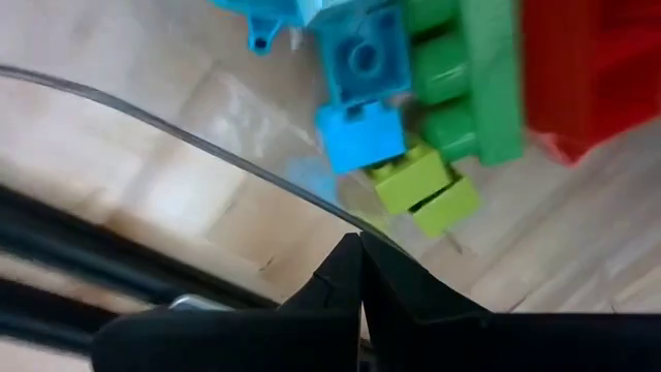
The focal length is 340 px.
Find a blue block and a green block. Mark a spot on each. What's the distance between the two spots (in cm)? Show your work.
Blue block: pixel (362, 130), depth: about 15.2 cm
Green block: pixel (414, 176), depth: about 16.8 cm
Gap in the image plane: about 3.4 cm
Depth gap = 16.8 - 15.2 = 1.6 cm
Distance = sqrt(gap in the image plane^2 + depth gap^2) = sqrt(3.4^2 + 1.6^2) = 3.8 cm
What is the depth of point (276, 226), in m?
0.19
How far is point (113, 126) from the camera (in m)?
0.14
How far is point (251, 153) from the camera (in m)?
0.16
